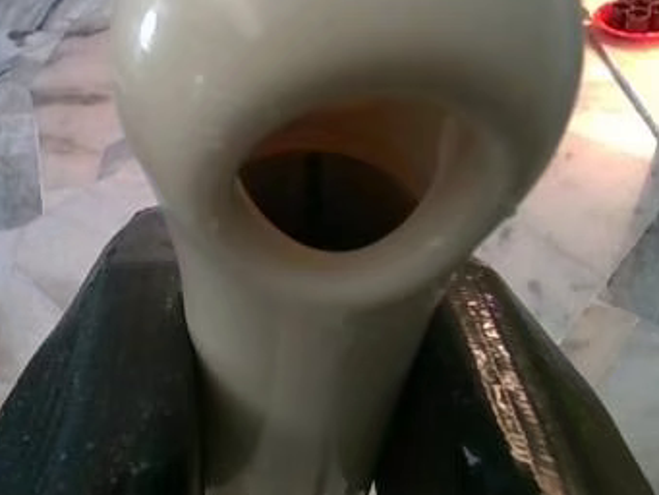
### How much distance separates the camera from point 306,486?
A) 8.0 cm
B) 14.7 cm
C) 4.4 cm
A)

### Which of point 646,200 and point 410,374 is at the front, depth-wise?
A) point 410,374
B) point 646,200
A)

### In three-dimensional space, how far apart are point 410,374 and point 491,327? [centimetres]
0.9 cm

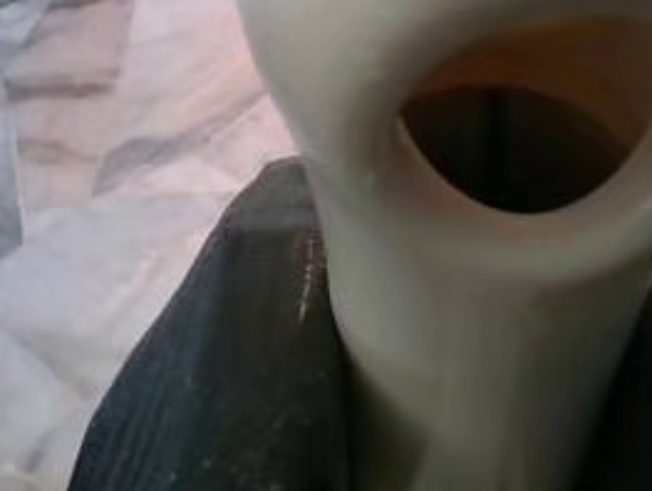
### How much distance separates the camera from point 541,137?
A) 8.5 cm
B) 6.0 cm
B)

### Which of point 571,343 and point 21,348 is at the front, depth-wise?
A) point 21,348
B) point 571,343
B)

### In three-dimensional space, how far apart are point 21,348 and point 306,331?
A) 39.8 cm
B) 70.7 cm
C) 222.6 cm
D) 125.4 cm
D)

